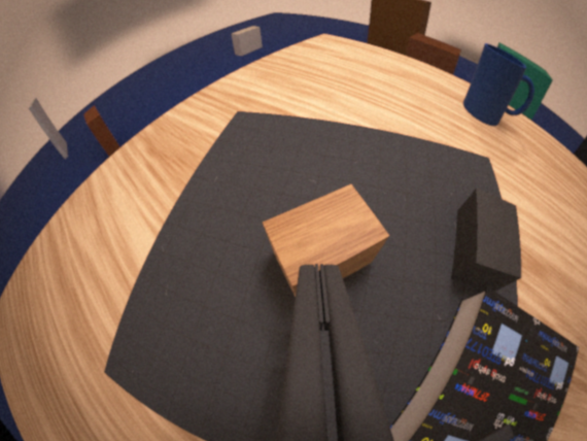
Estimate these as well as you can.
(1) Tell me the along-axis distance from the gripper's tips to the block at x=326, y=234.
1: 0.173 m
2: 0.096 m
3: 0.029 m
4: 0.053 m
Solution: 3
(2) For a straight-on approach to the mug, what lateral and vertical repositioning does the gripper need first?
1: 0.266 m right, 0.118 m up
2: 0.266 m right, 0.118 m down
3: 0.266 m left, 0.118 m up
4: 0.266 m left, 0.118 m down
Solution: 1
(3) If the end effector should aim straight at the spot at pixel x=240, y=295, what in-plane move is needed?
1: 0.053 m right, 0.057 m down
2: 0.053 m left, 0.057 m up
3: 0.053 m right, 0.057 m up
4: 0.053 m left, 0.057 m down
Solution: 4
